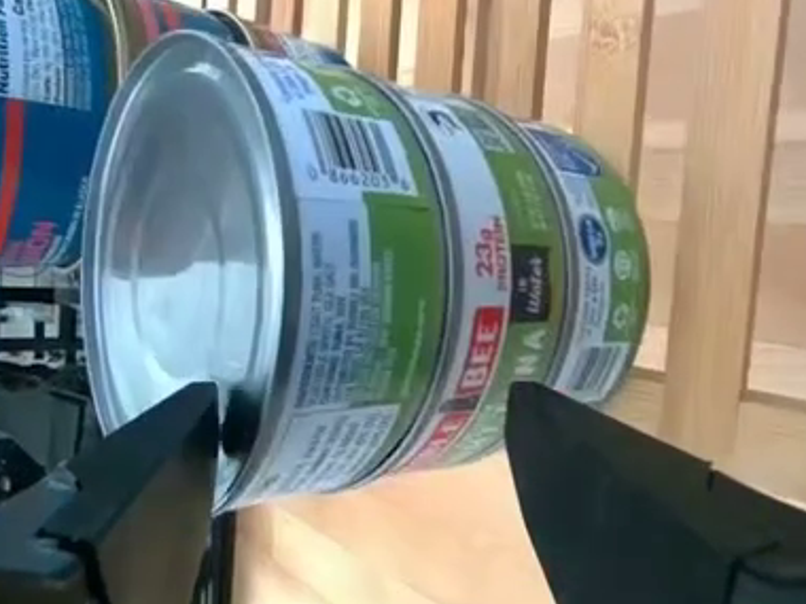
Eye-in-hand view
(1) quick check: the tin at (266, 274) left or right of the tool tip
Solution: left
